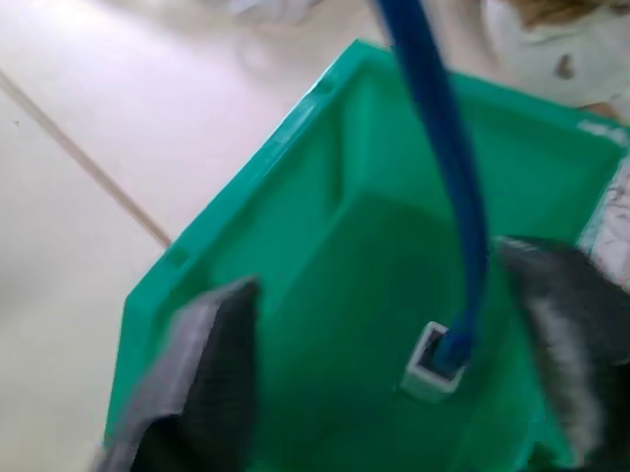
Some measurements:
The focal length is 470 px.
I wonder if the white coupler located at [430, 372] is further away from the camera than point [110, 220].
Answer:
No
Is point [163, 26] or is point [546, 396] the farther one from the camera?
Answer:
point [163, 26]
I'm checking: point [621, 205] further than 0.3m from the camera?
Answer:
No
